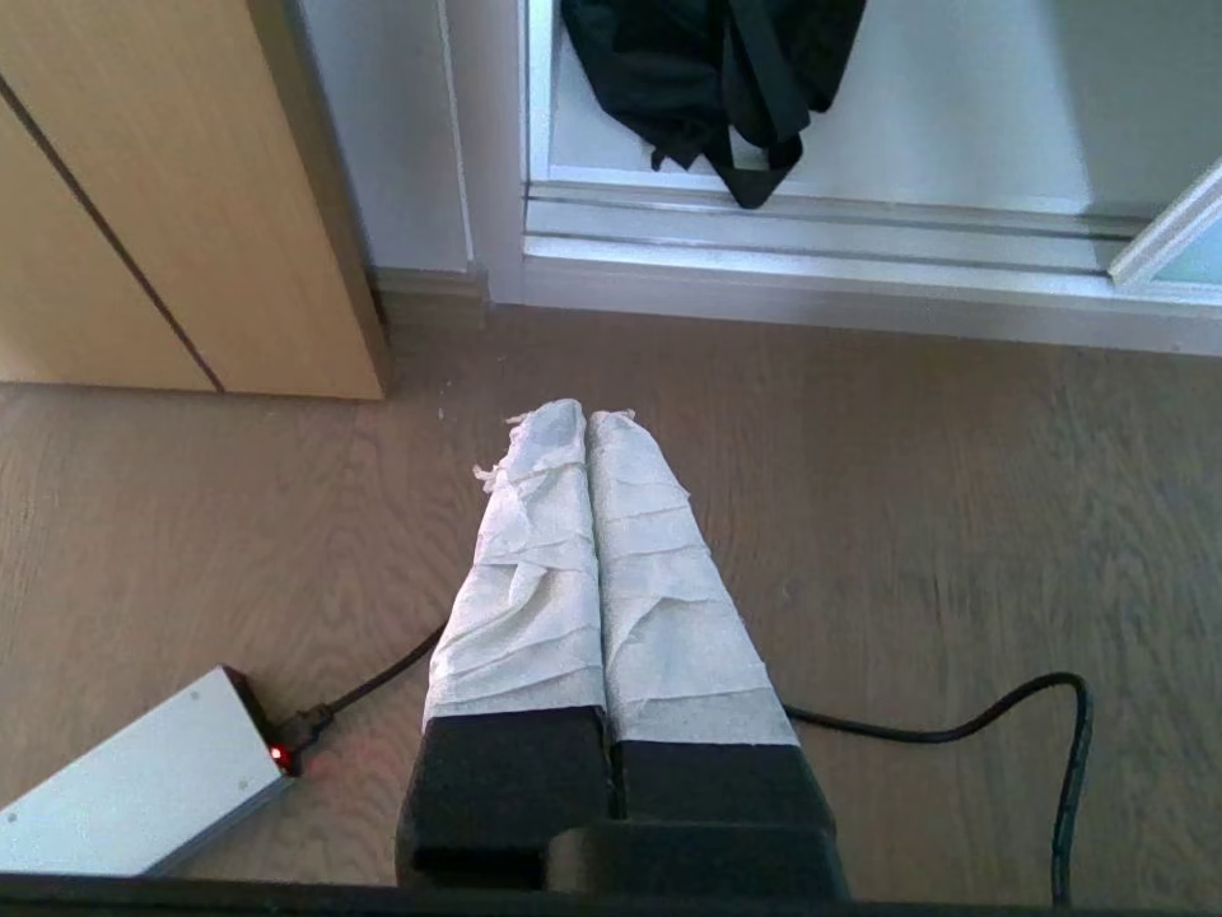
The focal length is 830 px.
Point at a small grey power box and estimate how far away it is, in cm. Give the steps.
Position in the image: (129, 796)
Edges: (97, 746), (174, 862)
Apparent size = √((174 - 97)² + (862 - 746)²) = 139 px
Physical size ≈ 10.6 cm
Distance from the camera = focal length · physical size / apparent size = 830 · 10.6 / 139 = 63.3 cm
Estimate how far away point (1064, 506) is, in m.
0.735
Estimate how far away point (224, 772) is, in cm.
61.4
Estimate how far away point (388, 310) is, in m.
0.807
